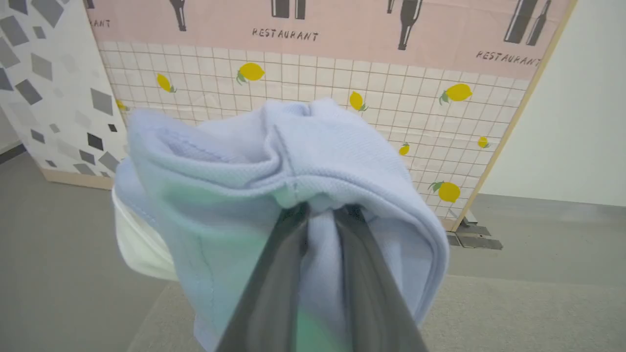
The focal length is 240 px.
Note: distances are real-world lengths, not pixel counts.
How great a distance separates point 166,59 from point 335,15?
1.633 ft

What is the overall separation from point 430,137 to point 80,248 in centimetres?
126.8

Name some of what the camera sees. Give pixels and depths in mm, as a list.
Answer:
- backdrop (285, 34): 623 mm

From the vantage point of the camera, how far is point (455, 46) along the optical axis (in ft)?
1.982

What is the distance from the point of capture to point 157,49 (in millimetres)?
670

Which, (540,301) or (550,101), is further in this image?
(550,101)

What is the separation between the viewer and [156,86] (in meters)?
0.732

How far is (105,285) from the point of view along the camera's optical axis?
71.6 centimetres

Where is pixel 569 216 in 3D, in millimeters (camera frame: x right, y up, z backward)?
(1192, -241, -1041)

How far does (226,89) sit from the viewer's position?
71.9 centimetres

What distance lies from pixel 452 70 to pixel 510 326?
58.9 cm

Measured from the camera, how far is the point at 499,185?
3.394ft

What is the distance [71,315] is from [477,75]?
4.392 feet

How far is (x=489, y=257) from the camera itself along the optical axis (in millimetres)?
867

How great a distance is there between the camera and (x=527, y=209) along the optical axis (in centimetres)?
106.3

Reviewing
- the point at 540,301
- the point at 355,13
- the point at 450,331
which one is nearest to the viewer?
the point at 450,331

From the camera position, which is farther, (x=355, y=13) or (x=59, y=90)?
(x=59, y=90)

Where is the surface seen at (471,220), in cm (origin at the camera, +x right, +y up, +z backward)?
(62.9, -21.9, -92.5)
